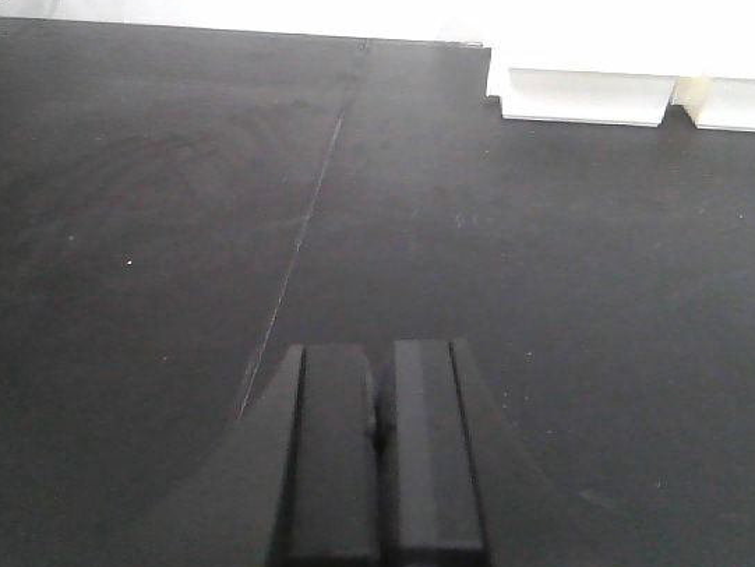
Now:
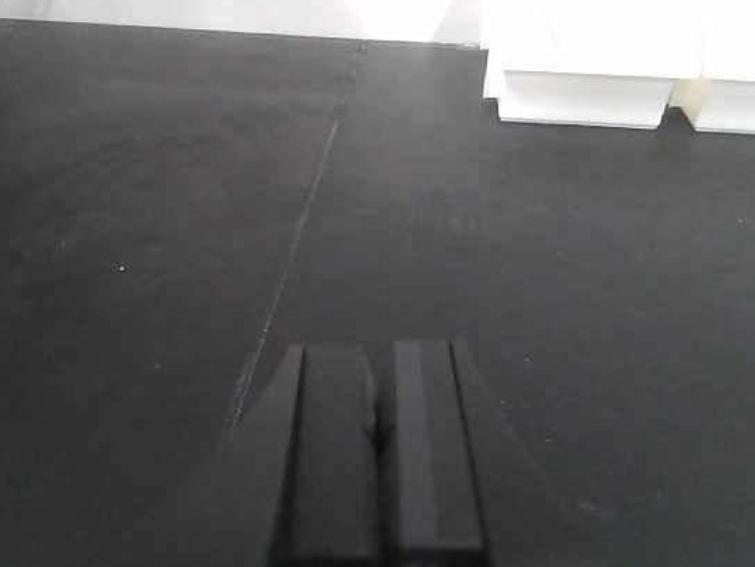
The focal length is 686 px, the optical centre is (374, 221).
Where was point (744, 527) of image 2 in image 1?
[743, 516]
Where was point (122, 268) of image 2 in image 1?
[129, 262]
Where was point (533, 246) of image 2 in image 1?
[536, 242]
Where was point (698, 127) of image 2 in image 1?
[700, 125]
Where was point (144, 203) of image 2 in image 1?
[151, 199]
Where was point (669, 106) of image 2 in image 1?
[670, 104]
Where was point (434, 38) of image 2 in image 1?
[438, 37]
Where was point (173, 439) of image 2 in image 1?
[181, 428]
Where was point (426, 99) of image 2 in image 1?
[429, 97]
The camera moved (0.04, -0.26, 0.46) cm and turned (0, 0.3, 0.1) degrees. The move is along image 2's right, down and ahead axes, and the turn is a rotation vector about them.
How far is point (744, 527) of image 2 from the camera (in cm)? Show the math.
Match in image 1: (743, 516)
Lens distortion: small
Without the rotation = (743, 516) rotated by (0, -0.3, -0.1) degrees = (739, 515)
Shift in y = 515 - 527 = -12 px
Pixels from centre = 515 - 221 = 294 px
Depth = (focal length · move down - pixels from centre · move ahead) / shift = (686 · (-0.26) - 294 · 0.46) / (-12) = (-178.36 - 135.24) / (-12) = -313.6 / (-12) = 26.1 cm
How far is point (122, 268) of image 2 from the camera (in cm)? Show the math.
Match in image 1: (129, 262)
Lens distortion: small
Without the rotation = (129, 262) rotated by (0, -0.3, -0.1) degrees = (125, 263)
Shift in y = 263 - 268 = -5 px, too small to triangulate
Estimated depth ≈ 39.2 cm
